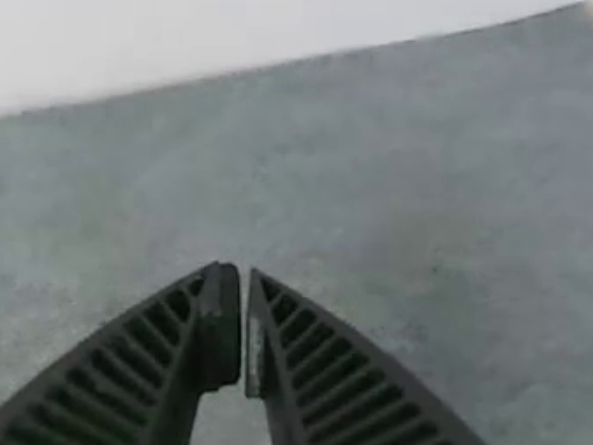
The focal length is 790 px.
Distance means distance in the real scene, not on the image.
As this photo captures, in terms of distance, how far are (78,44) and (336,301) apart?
207 millimetres

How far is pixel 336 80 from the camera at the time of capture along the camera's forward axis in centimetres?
51.1

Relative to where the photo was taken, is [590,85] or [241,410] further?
[590,85]

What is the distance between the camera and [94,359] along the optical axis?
106 mm

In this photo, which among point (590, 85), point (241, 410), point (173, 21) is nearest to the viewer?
point (241, 410)

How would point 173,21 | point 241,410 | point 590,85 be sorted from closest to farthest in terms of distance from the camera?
point 241,410 → point 173,21 → point 590,85

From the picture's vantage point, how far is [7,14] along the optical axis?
1.374 feet

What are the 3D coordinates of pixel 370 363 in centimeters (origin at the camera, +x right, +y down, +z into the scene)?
(1.0, 1.8, 10.6)

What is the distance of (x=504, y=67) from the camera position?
0.53m

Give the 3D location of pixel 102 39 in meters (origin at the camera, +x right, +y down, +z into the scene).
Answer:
(-0.112, -0.106, 0.453)

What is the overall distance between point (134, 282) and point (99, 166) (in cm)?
7.9

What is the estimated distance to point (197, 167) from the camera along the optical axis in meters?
0.46

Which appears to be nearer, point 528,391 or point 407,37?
point 528,391

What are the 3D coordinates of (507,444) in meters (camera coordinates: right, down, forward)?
(0.103, 0.107, 0.398)

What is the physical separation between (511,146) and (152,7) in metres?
0.23

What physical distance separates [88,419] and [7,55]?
38.7cm

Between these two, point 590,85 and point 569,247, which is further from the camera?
point 590,85

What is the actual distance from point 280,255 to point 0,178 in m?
0.17

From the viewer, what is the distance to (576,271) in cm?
45.1

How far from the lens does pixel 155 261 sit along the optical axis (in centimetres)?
43.0

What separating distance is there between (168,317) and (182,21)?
1.214ft

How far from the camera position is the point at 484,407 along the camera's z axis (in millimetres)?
406

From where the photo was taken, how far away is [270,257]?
1.438ft
